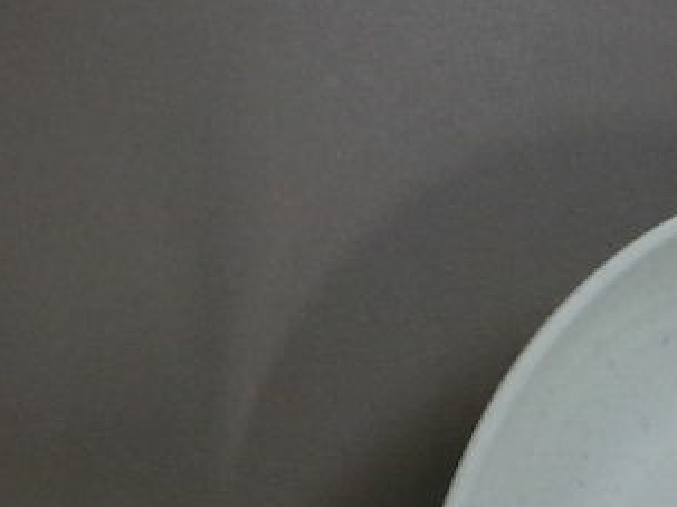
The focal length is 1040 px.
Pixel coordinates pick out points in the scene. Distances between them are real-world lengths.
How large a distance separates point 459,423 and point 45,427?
0.077 metres

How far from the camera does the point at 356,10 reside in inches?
8.38

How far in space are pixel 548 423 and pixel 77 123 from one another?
0.101 meters

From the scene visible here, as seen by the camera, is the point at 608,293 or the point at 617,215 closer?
the point at 608,293

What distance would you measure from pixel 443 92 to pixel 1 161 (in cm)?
8.9

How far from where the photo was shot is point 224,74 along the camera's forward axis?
20.1cm

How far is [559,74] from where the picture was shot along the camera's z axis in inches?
8.86

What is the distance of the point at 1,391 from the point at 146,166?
0.048 metres

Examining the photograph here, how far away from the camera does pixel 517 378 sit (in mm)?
176

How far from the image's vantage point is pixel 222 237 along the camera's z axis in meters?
0.194

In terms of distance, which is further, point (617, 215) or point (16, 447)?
point (617, 215)

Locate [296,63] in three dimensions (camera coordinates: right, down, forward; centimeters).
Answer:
(-0.8, -3.8, 20.6)

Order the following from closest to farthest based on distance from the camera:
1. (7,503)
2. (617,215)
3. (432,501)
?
(7,503) < (432,501) < (617,215)

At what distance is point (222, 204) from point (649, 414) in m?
0.090

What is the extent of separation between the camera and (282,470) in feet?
0.622

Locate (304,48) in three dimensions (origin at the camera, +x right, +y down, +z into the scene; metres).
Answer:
(-0.007, -0.041, 0.207)

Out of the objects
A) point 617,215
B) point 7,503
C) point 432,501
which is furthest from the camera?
point 617,215

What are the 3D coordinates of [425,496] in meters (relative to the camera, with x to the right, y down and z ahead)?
(0.016, 0.046, 0.197)

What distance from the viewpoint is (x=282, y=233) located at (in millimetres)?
198

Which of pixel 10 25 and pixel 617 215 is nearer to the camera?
pixel 10 25

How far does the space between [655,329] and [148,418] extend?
94 mm

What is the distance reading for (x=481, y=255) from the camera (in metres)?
0.210

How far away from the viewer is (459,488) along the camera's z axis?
171 mm
